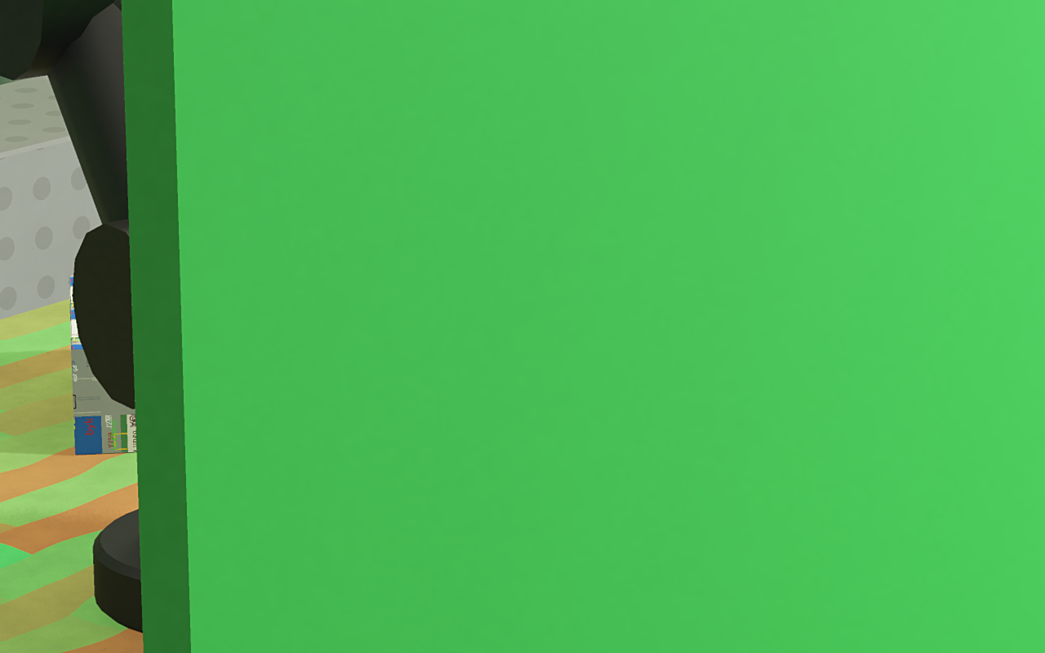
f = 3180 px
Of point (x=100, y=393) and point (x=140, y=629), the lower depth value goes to point (x=140, y=629).
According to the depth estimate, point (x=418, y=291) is 0.98 m from the camera.
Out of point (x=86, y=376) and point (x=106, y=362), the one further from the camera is point (x=86, y=376).
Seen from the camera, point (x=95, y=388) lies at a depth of 1.86 m.
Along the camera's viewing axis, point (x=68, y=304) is 2.17 m out.
